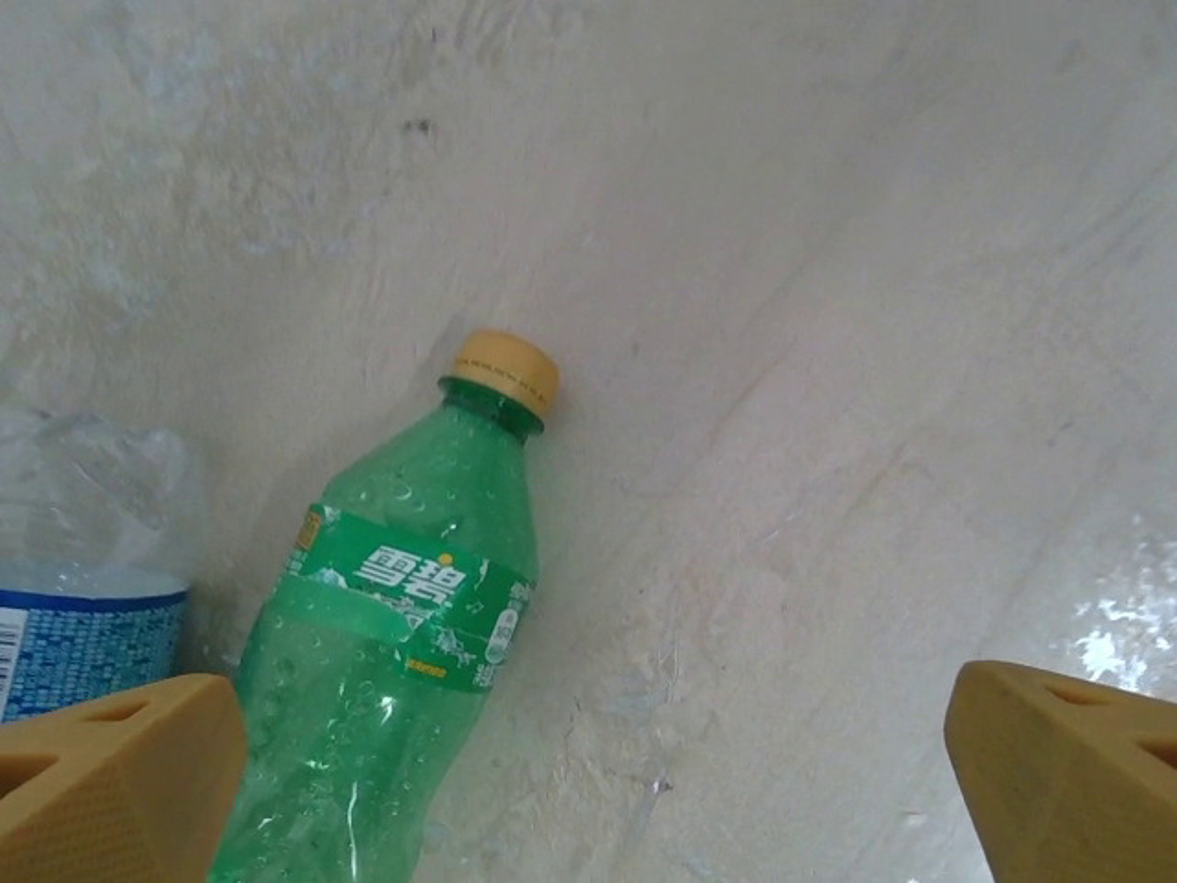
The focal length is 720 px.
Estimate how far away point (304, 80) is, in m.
0.248
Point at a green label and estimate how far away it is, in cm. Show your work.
Location: (460, 602)
Endpoints: (293, 553), (509, 641)
Size in pixels = √((509 − 293)² + (641 − 553)²) = 233 px
Actual size ≈ 5.6 cm
Depth = focal length × actual size ÷ size in pixels = 720 × 5.6 ÷ 233 = 17.3 cm
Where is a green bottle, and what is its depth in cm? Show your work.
Location: (377, 642)
Endpoints: (285, 575), (498, 667)
Size in pixels = √((498 − 285)² + (667 − 575)²) = 232 px
Actual size ≈ 5.5 cm
Depth = focal length × actual size ÷ size in pixels = 720 × 5.5 ÷ 232 = 17.1 cm
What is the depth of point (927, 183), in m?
0.213
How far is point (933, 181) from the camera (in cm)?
21.3
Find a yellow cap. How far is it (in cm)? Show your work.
Location: (497, 359)
Endpoints: (463, 346), (556, 390)
Size in pixels = √((556 − 463)² + (390 − 346)²) = 103 px
Actual size ≈ 2.8 cm
Depth = focal length × actual size ÷ size in pixels = 720 × 2.8 ÷ 103 = 19.6 cm
